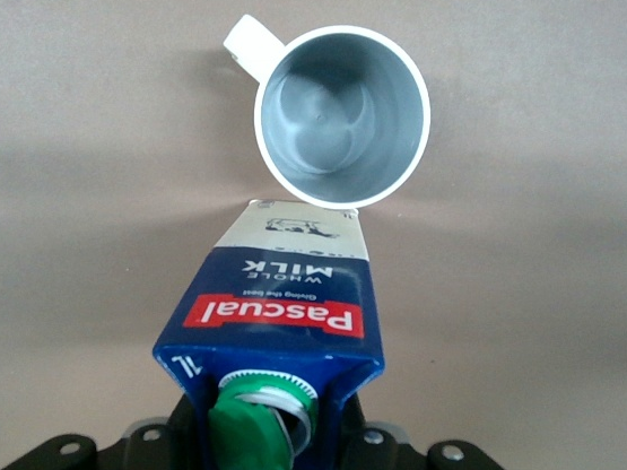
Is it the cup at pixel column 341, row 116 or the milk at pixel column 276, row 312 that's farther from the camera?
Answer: The cup
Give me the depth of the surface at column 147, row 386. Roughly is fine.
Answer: 0.34 m
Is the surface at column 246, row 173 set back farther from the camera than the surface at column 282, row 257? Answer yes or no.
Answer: Yes
